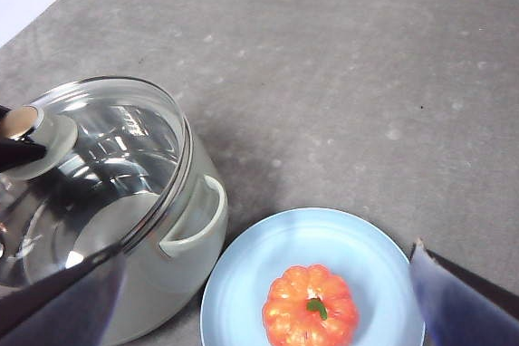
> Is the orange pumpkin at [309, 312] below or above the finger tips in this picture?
below
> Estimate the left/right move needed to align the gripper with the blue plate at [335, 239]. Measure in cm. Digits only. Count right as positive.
6.9
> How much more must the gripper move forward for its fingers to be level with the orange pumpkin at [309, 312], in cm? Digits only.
15.0
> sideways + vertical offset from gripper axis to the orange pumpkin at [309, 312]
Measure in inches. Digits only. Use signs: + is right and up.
1.3, -5.8
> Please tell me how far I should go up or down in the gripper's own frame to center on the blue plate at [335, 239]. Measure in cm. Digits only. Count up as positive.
-14.0
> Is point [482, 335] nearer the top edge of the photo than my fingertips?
no
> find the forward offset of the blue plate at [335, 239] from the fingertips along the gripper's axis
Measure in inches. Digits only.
9.8
